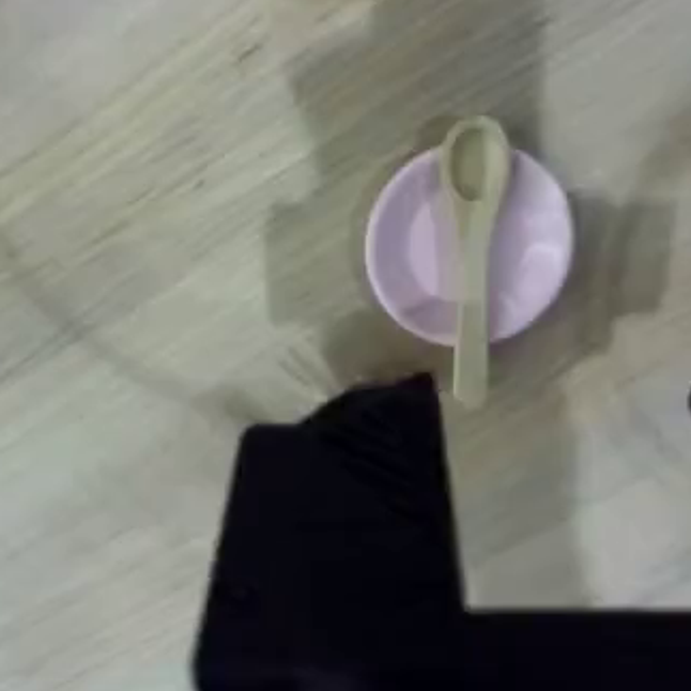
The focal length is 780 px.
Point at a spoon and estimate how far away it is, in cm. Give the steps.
Location: (473, 155)
Endpoints: (474, 118), (474, 405)
Size in the image = 405 − 118 = 287 px
Actual size ≈ 10.9 cm
Depth = focal length × actual size / size in the image = 780 × 10.9 / 287 = 29.6 cm
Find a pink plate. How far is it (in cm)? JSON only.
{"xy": [411, 240], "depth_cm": 29.5}
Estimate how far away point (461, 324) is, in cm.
29.8
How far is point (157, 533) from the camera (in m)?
0.34
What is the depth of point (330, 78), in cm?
27.4
